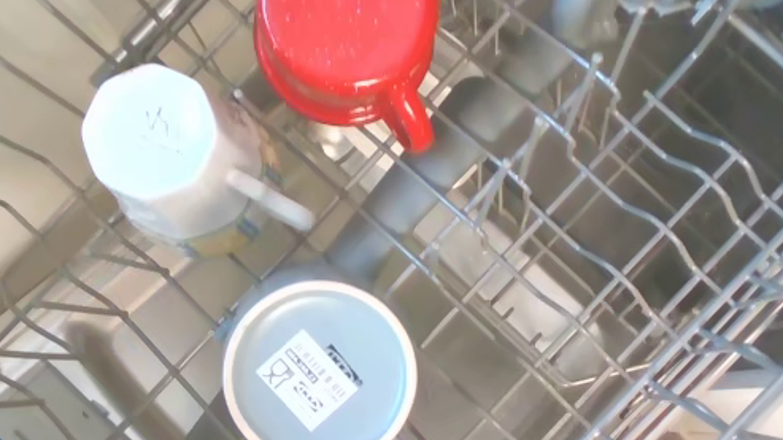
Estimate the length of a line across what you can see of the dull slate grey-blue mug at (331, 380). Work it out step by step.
Real size ≈ 7.5 cm
Endpoints: (224, 388), (417, 374)
Size in pixels = sqrt((417 - 224)^2 + (388 - 374)^2) = 194 px
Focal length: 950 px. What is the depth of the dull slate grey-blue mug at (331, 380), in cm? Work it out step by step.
Depth = focal length * real size / size in pixels = 950 * 7.5 / 194 = 36.7 cm
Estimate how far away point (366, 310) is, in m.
0.37
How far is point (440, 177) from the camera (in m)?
0.49
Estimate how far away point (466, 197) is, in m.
0.52
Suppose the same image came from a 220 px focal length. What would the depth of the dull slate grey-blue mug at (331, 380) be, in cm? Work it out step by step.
Depth = focal length * real size / size in pixels = 220 * 7.5 / 194 = 8.5 cm
